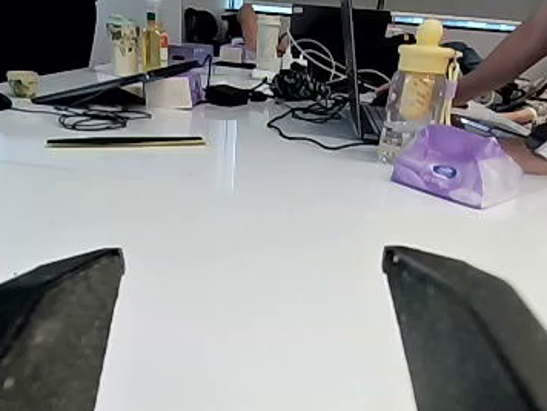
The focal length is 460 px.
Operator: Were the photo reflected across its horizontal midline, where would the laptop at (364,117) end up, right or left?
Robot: right
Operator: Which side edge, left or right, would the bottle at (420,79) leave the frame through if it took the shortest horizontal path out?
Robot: right
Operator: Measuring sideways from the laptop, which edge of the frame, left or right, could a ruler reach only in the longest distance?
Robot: left
